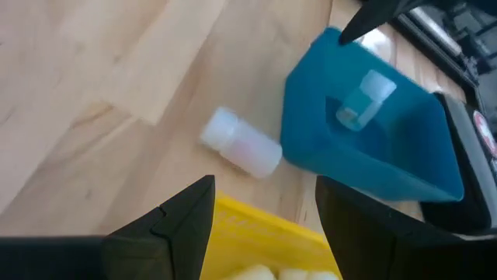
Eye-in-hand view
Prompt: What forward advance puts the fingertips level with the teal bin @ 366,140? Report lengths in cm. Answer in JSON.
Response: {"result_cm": 19.6}

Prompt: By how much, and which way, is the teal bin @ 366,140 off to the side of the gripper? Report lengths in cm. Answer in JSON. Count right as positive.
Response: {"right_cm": 13.7}

